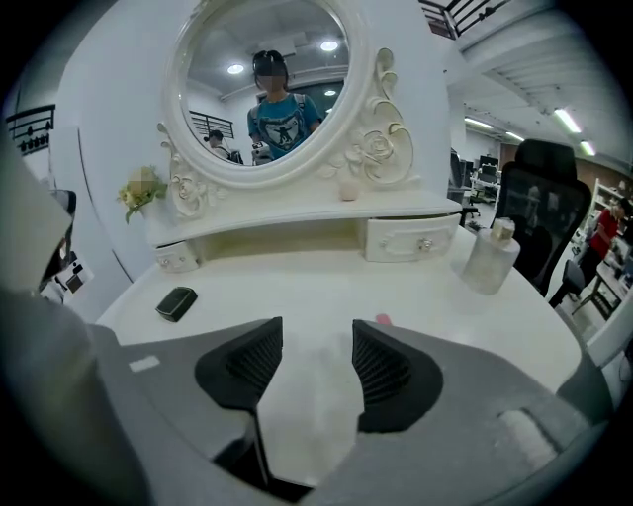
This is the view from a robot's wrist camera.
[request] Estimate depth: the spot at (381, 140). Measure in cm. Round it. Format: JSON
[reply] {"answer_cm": 25}
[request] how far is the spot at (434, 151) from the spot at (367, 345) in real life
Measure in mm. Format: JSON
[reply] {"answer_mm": 430}
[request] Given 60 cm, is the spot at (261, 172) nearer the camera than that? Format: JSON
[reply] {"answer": true}
